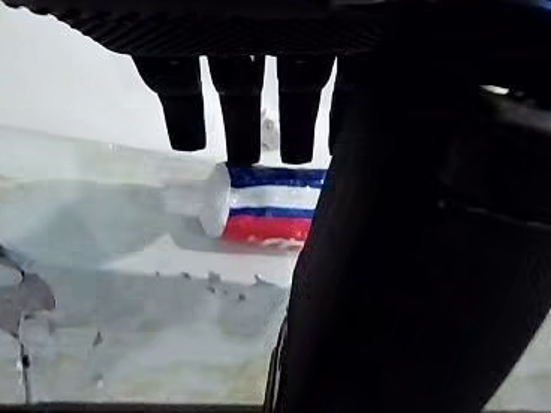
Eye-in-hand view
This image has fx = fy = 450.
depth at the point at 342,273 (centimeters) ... 6
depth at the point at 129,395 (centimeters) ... 30
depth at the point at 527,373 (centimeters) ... 33
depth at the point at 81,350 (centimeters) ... 25
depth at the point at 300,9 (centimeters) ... 6
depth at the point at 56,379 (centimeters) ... 27
